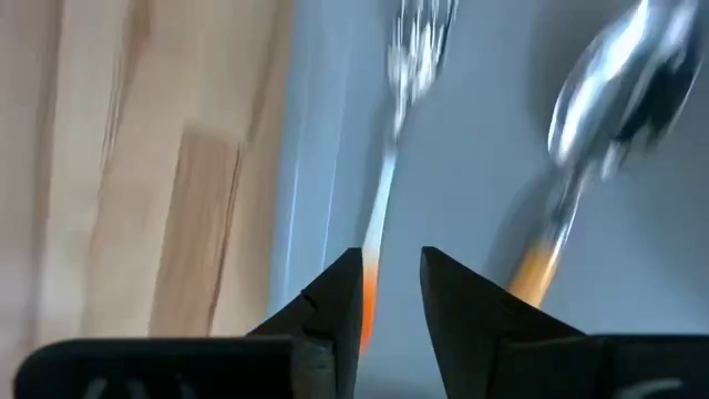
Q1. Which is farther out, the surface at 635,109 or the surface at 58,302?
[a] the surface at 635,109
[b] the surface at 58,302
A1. b

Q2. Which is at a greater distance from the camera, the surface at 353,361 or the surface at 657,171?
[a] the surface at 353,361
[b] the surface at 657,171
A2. b

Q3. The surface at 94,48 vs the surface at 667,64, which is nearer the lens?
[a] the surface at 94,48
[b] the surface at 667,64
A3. b

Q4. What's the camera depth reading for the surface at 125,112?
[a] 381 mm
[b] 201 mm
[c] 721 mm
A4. b

